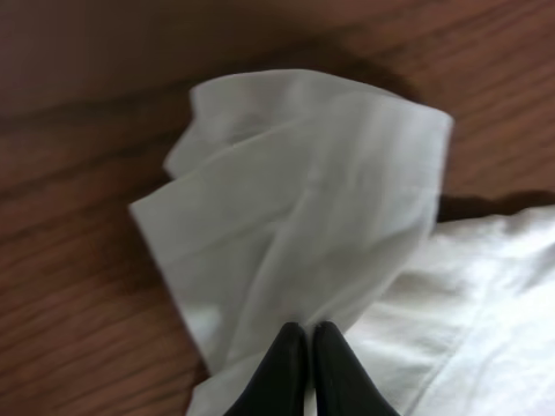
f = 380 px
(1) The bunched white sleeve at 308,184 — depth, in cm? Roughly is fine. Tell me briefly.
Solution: Roughly 12 centimetres.
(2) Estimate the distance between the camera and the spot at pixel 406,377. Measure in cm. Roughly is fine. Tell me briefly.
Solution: Around 12 centimetres.
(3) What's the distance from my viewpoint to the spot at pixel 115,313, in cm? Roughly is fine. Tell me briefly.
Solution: 13 centimetres or so.
